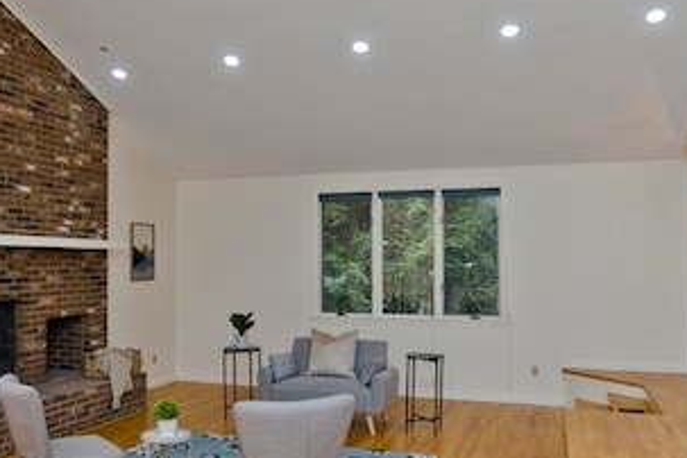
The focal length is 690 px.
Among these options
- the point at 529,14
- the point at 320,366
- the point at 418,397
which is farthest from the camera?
the point at 418,397

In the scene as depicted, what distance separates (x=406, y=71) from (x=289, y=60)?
999 mm

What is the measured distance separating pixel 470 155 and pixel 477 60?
1751 mm

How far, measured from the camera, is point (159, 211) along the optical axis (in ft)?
27.1

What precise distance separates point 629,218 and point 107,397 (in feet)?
17.9

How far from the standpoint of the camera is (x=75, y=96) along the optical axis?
21.9 feet

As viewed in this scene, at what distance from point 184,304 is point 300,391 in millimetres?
3060

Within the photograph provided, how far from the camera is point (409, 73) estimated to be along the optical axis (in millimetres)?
6009

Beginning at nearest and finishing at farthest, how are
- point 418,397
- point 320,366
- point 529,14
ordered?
point 529,14 < point 320,366 < point 418,397

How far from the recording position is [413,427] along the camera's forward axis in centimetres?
624

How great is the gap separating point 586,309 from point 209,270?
4302mm

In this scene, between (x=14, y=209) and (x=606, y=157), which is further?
(x=606, y=157)

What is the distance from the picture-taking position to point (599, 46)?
18.0 ft

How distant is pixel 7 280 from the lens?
221 inches

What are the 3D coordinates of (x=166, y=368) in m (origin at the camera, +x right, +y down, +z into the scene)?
(-2.18, 1.72, 8.24)

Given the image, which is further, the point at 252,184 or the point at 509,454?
the point at 252,184

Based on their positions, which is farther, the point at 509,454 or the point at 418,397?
the point at 418,397

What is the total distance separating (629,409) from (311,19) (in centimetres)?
469

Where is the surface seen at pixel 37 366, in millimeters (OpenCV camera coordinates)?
(-2775, 1244, 5975)

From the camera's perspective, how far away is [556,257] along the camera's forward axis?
7.44 meters

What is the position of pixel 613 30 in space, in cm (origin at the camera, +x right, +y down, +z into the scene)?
(193, -142, 531)

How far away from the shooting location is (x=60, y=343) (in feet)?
21.8

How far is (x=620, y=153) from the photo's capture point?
717 cm
